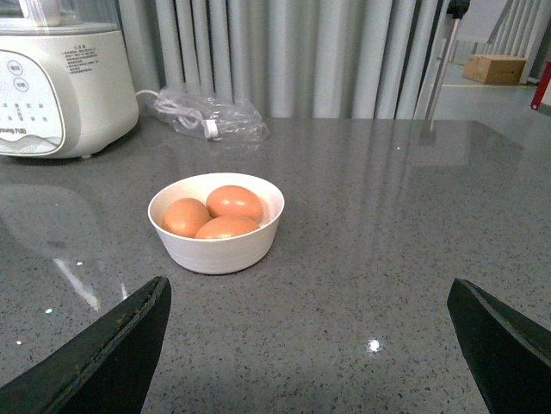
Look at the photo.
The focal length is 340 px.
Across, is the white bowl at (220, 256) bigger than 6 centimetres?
yes
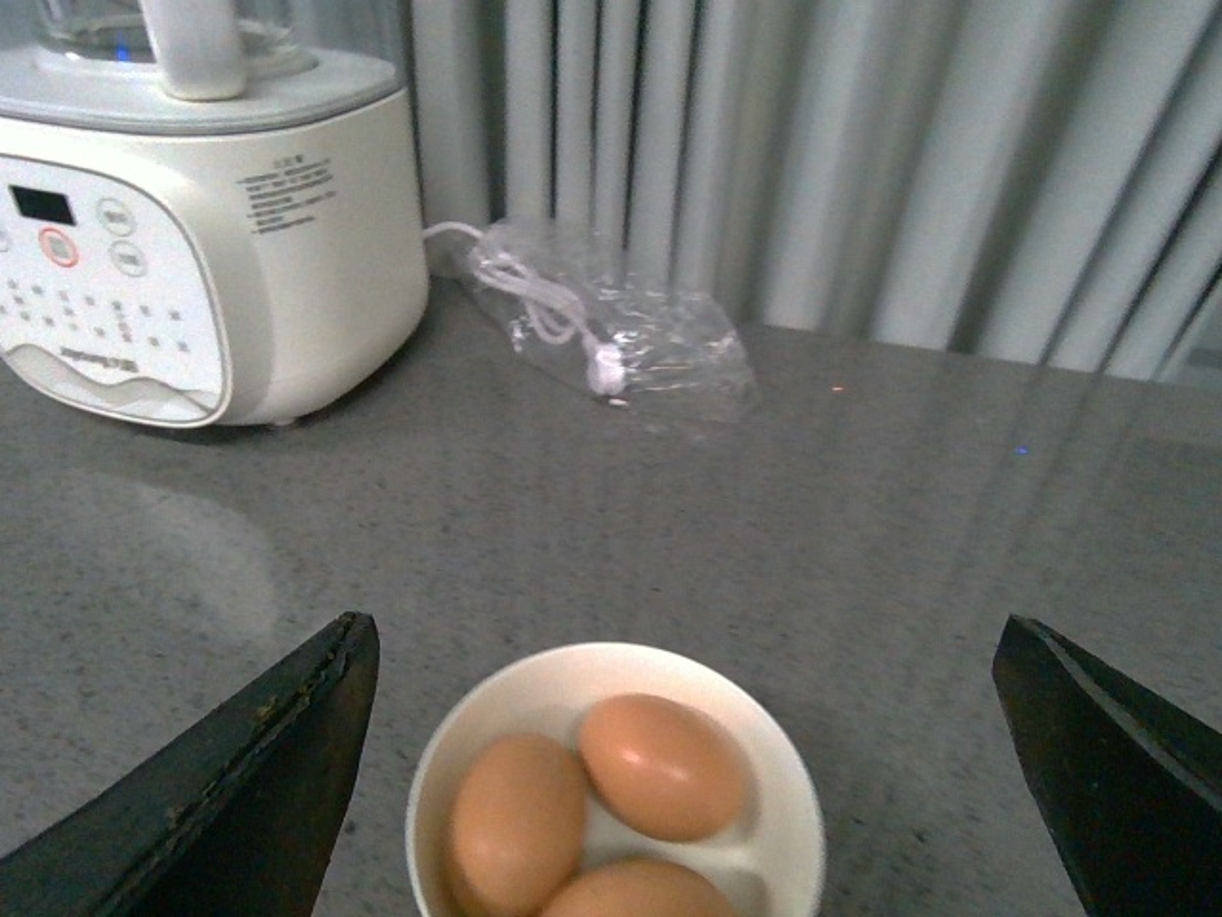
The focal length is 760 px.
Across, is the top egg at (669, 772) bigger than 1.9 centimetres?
yes
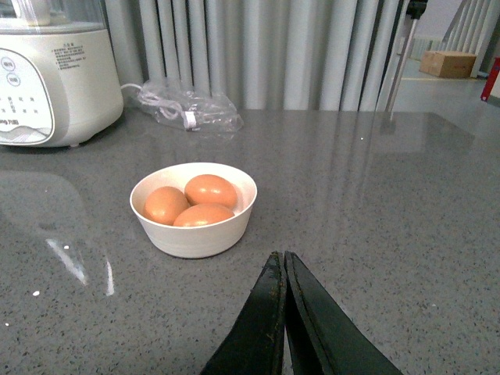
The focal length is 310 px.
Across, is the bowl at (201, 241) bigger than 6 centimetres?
yes
